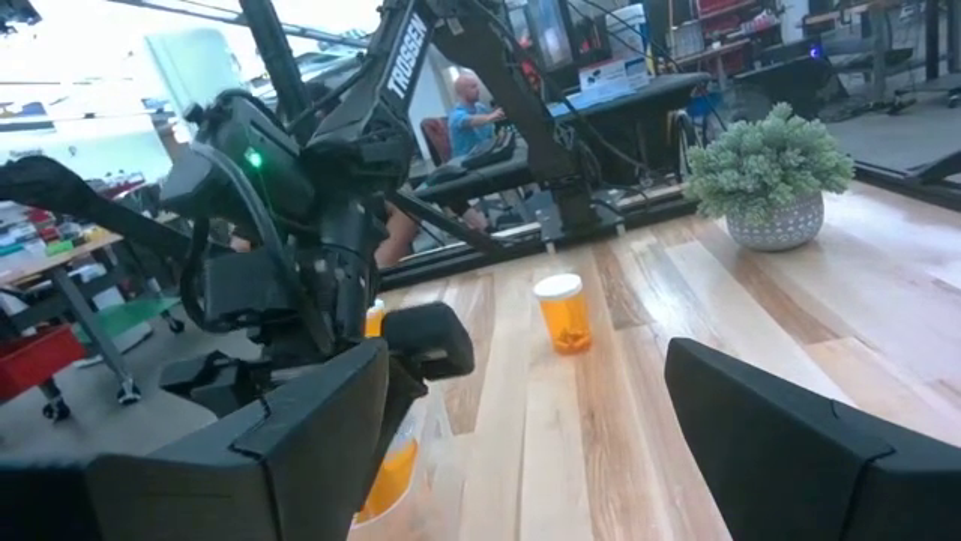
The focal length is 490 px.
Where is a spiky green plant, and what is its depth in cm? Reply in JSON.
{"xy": [772, 163], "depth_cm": 45.2}
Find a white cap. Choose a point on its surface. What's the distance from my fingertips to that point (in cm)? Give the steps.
Where the fingertips would meet: pixel (530, 357), depth ≈ 10.9 cm
White cap: pixel (559, 286), depth ≈ 45.3 cm
Forward = object depth − fingertip depth = 45.3 − 10.9 = 34.4 cm
Right of the fingertips ≈ 6.0 cm
Down from the fingertips ≈ -0.8 cm
Straight-line distance = √(forward² + right² + down²) = √(34.4² + 6.0² + (-0.8)²) = 34.9 cm
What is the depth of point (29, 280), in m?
3.122
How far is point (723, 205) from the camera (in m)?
0.481
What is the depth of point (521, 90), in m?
0.591
